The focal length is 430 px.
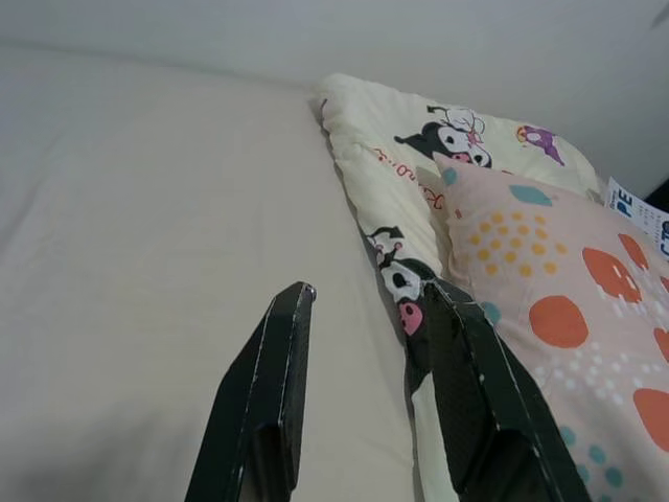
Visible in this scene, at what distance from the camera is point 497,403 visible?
0.070 metres

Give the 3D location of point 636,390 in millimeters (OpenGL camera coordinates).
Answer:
(285, -134, -406)

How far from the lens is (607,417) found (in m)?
0.388

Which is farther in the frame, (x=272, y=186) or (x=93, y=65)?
(x=93, y=65)

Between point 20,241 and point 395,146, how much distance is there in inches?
22.43

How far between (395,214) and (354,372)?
25.0 centimetres

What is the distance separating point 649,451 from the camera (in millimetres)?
371

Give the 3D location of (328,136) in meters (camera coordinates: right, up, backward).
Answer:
(-0.021, 0.218, -0.811)

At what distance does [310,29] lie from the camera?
84.2 centimetres

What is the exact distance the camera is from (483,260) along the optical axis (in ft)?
1.712

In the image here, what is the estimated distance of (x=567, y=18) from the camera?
2.958ft

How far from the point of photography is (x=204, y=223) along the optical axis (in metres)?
0.573

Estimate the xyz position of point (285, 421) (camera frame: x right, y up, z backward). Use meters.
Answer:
(-0.009, -0.028, -0.069)

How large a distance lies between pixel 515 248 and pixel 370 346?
0.210m

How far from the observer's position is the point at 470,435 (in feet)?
0.244

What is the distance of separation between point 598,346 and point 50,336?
0.553 meters

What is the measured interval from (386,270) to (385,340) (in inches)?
3.96

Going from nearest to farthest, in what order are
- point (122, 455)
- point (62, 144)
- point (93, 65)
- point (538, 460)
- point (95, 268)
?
point (538, 460), point (122, 455), point (95, 268), point (62, 144), point (93, 65)

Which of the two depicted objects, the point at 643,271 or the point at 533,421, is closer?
the point at 533,421

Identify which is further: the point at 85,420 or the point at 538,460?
the point at 85,420

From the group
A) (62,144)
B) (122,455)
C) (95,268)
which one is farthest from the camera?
(62,144)

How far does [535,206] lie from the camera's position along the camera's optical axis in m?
0.549

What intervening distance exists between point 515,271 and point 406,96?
0.523 metres
